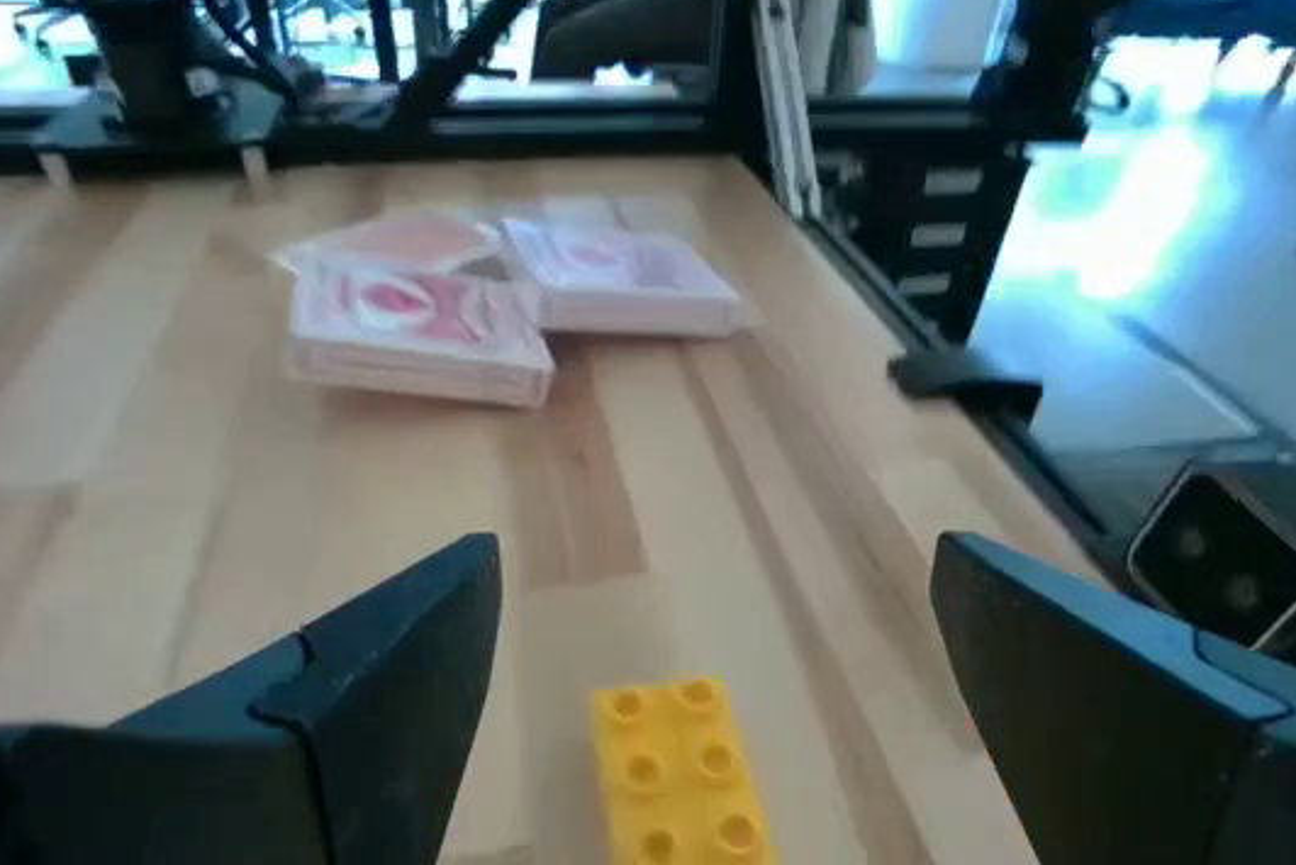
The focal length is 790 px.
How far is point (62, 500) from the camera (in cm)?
25.2
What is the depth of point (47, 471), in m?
0.262
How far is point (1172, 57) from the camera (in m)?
3.469
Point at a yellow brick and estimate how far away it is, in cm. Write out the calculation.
Location: (678, 788)
Edges: (603, 790), (747, 767)
Span in pixels = √((747 − 603)² + (790 − 767)²) = 146 px
Physical span ≈ 3.1 cm
Distance = focal length × physical span ÷ span in pixels = 790 × 3.1 ÷ 146 = 16.8 cm
